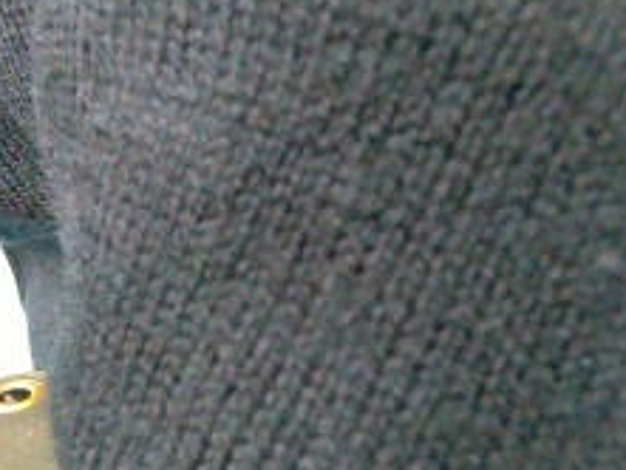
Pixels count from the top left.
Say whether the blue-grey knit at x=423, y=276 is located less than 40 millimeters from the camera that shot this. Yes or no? no
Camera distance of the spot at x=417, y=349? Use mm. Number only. 56
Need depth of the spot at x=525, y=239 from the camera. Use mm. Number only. 55
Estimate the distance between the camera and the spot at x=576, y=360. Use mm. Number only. 56
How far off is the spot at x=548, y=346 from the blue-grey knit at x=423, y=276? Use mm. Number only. 13
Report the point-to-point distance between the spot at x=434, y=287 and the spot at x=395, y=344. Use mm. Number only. 6
